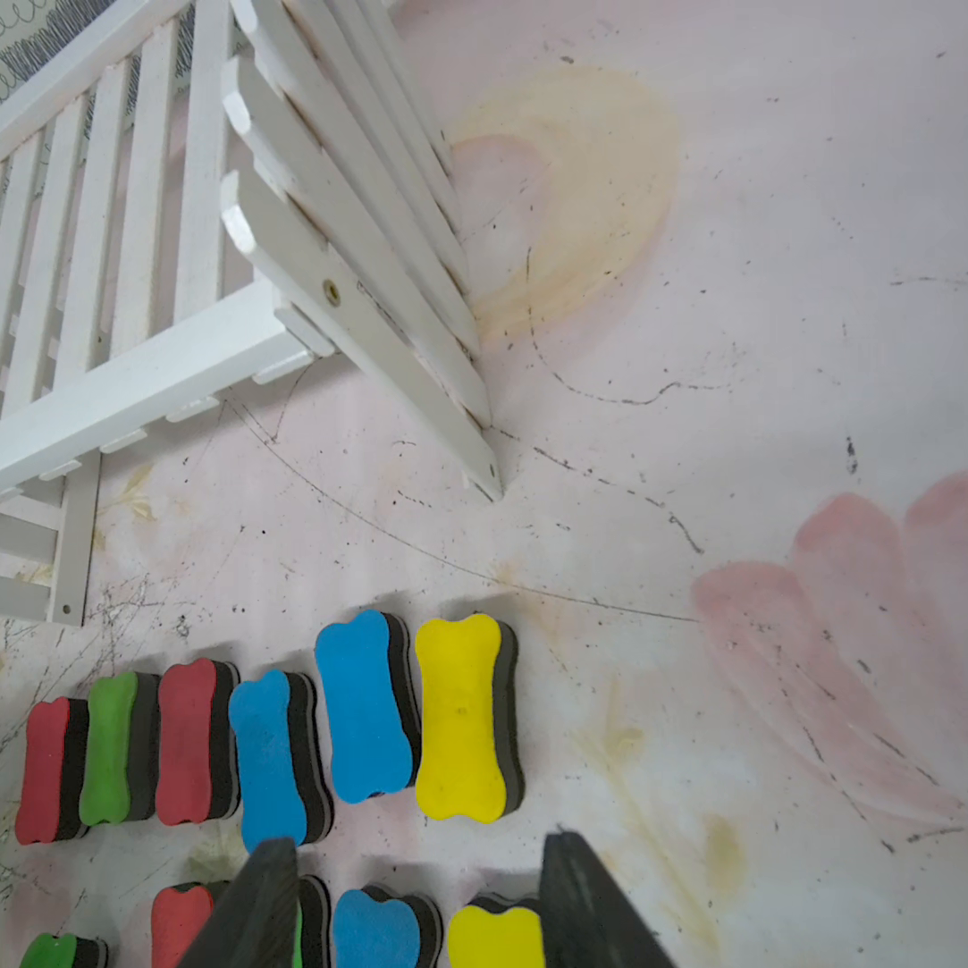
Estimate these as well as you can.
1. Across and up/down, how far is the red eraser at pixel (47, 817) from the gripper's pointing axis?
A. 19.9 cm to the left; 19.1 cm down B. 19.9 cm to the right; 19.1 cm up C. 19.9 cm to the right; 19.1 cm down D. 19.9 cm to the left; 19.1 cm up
A
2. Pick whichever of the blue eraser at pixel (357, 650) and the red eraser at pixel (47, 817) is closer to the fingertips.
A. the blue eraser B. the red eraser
A
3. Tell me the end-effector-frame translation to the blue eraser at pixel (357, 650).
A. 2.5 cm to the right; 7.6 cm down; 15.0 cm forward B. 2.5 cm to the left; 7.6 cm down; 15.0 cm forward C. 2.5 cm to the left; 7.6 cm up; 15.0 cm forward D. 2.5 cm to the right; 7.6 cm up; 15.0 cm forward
B
